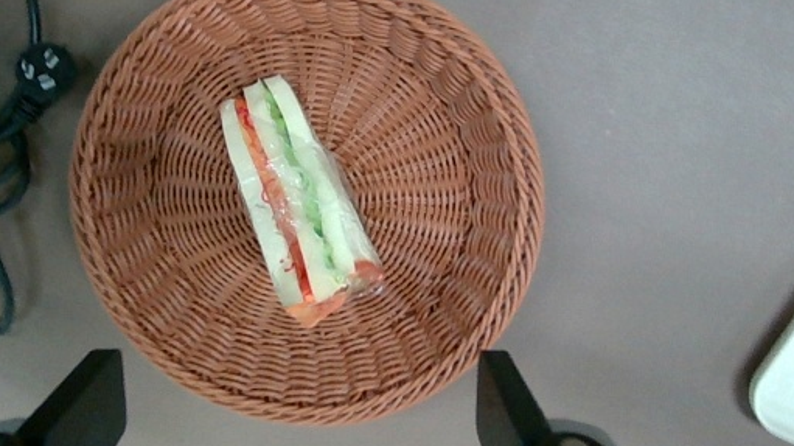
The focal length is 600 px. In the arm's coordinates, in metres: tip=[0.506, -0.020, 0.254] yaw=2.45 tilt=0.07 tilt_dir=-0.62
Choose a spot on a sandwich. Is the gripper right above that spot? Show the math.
Sandwich: pixel (296, 199)
Going straight down, the gripper lands at: (348, 210)
Offset right in the image ≈ -0.028 m
Offset up in the image ≈ 0.007 m
Image right, in the arm's axes = (cos(yaw), sin(yaw)) = (cos(2.45), sin(2.45)) = (-0.770, 0.638)
Image up, in the arm's axes = (-sin(yaw), cos(yaw)) = (-0.638, -0.770)
Move = offset right * image right + offset up * image up = -0.028 * (-0.770, 0.638) + 0.007 * (-0.638, -0.770) = (0.017, -0.023) m
New position = tip + move = (0.506, -0.020) + (0.017, -0.023) = (0.523, -0.043) m
Length of the move = sqrt(0.017^2 + (-0.023)^2) = 0.029 m
Lined up (within 0.02 m)? 0.029 >= 0.02, so no
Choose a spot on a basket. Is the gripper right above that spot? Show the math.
Basket: pixel (449, 97)
Going straight down, the gripper lands at: (348, 210)
Offset right in the image ≈ 0.060 m
Offset up in the image ≈ 0.058 m
Image right, in the arm's axes = (cos(yaw), sin(yaw)) = (cos(2.45), sin(2.45)) = (-0.770, 0.638)
Image up, in the arm's axes = (-sin(yaw), cos(yaw)) = (-0.638, -0.770)
Move = offset right * image right + offset up * image up = 0.060 * (-0.770, 0.638) + 0.058 * (-0.638, -0.770) = (-0.083, -0.006) m
New position = tip + move = (0.506, -0.020) + (-0.083, -0.006) = (0.423, -0.026) m
Length of the move = sqrt((-0.083)^2 + (-0.006)^2) = 0.083 m
Lined up (within 0.02 m)? 0.083 >= 0.02, so no
